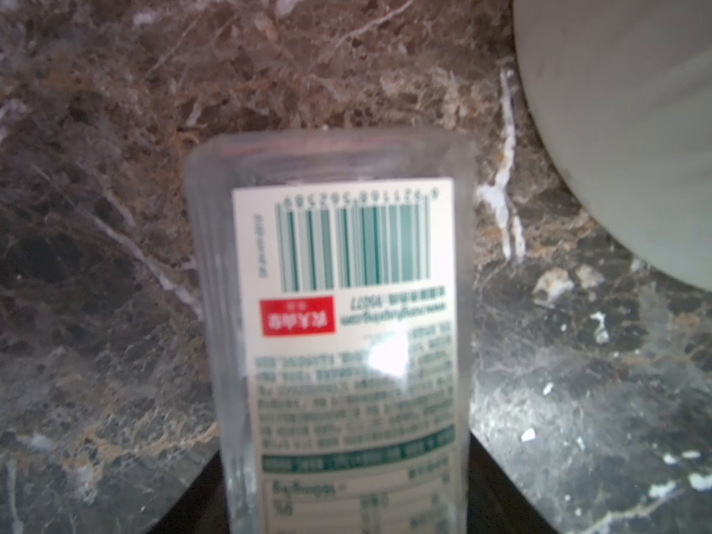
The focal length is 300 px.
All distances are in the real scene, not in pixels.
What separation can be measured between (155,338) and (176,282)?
2.4 centimetres

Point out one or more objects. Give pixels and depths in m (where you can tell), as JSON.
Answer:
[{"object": "cream ribbed bin wall", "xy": [670, 138], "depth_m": 0.074}, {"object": "clear flat-sided plastic bottle", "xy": [337, 301]}]

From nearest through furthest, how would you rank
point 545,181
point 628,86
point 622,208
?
point 628,86, point 622,208, point 545,181

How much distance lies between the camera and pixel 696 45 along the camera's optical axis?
6.1 centimetres

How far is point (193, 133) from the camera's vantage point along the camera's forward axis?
0.387ft

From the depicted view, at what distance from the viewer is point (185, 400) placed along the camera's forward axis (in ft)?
0.411

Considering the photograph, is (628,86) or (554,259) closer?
(628,86)

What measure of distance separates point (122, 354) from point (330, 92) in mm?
133

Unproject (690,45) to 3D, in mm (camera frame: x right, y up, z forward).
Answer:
(69, 43, 62)

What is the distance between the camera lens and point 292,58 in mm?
117

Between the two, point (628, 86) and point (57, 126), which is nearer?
point (628, 86)

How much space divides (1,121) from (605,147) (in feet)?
0.729

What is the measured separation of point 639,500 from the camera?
0.430ft

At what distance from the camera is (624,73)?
0.253 ft

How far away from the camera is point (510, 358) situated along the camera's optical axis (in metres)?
0.126

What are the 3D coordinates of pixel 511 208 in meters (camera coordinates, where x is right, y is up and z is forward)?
(0.063, 0.022, 0.122)

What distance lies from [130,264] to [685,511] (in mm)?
250

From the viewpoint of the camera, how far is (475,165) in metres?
0.121
